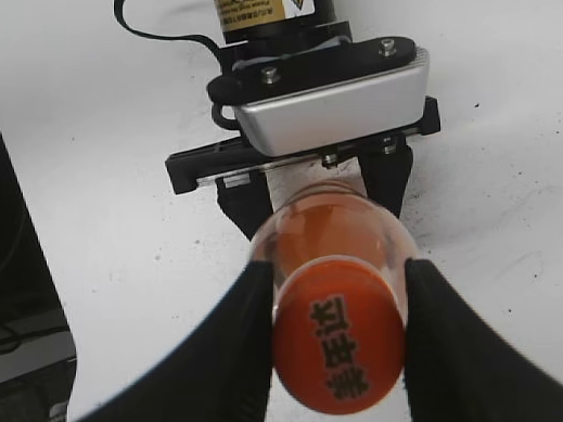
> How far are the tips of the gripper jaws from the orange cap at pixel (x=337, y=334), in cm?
2.0cm
